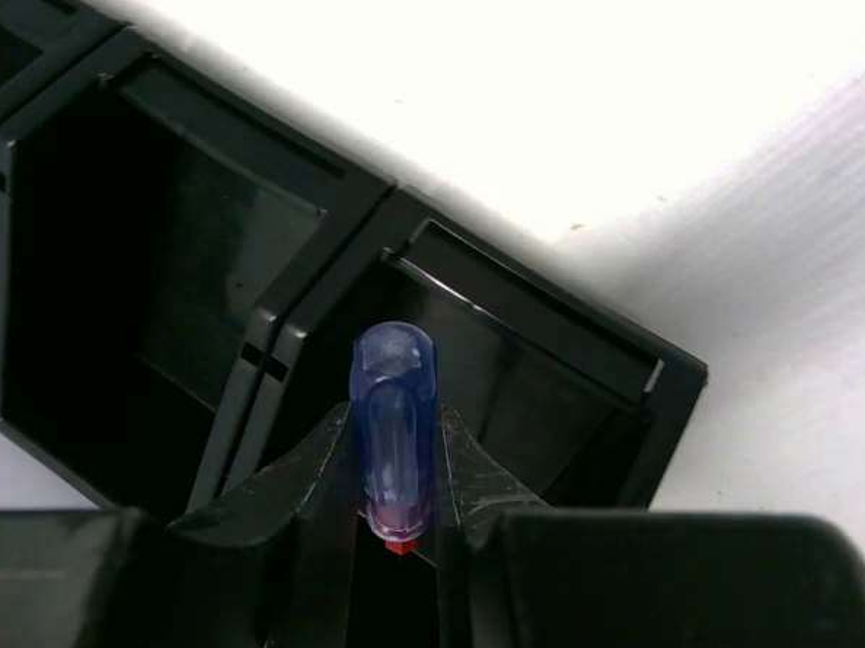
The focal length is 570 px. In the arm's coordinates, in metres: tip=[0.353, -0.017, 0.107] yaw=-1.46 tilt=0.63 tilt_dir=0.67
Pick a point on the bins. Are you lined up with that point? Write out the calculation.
Bins: at (277, 335)
Spot straight below the gripper: (398, 419)
Error right in the image ≈ -0.048 m
Error up in the image ≈ 0.011 m
Image right, in the arm's axes = (cos(yaw), sin(yaw)) = (cos(-1.46), sin(-1.46)) = (0.111, -0.994)
Image up, in the arm's axes = (-sin(yaw), cos(yaw)) = (0.994, 0.111)
Move = error right * image right + error up * image up = -0.048 * (0.111, -0.994) + 0.011 * (0.994, 0.111) = (0.006, 0.049) m
New position = tip + move = (0.353, -0.017) + (0.006, 0.049) = (0.359, 0.032) m
Distance to move = sqrt(0.006^2 + 0.049^2) = 0.049 m
Lined up (within 0.02 m)? 0.049 >= 0.02, so no
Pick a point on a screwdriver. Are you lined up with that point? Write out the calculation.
Screwdriver: at (393, 379)
Spot straight below the gripper: (398, 419)
Error right in the image ≈ 0.005 m
Error up in the image ≈ 0.017 m
Image right, in the arm's axes = (cos(yaw), sin(yaw)) = (cos(-1.46), sin(-1.46)) = (0.111, -0.994)
Image up, in the arm's axes = (-sin(yaw), cos(yaw)) = (0.994, 0.111)
Move = error right * image right + error up * image up = 0.005 * (0.111, -0.994) + 0.017 * (0.994, 0.111) = (0.017, -0.003) m
New position = tip + move = (0.353, -0.017) + (0.017, -0.003) = (0.370, -0.020) m
Distance to move = sqrt(0.017^2 + (-0.003)^2) = 0.017 m
Lined up (within 0.02 m)? 0.017 < 0.02, so yes
